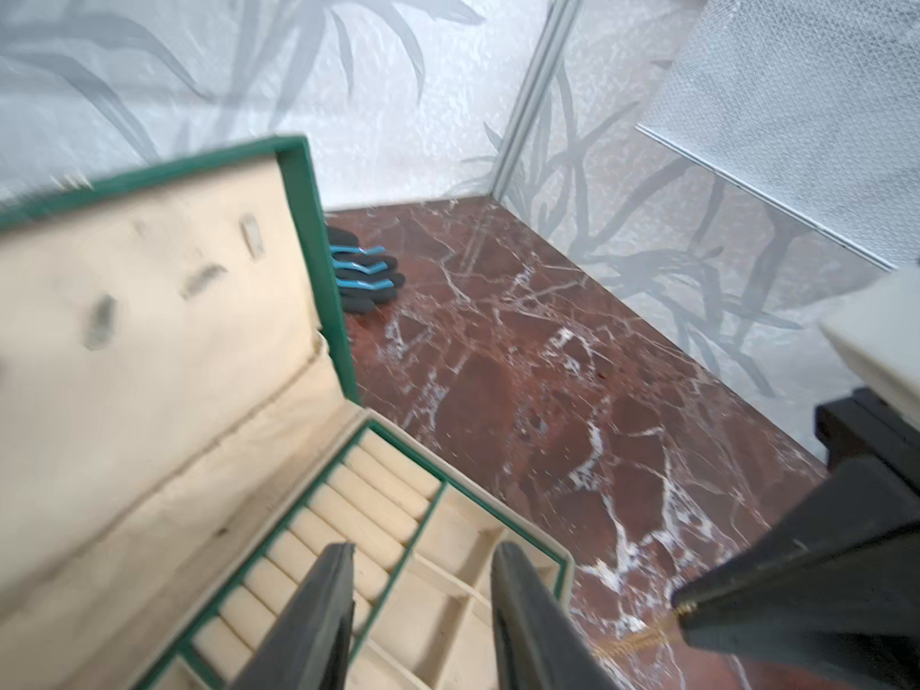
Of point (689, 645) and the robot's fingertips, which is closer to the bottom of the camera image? Point (689, 645).
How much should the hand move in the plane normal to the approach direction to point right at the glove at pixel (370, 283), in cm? 5.6 centimetres to the left and 5.5 centimetres down.
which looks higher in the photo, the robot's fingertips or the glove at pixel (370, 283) The glove at pixel (370, 283).
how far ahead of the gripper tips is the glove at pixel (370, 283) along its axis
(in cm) About 36.1 centimetres.
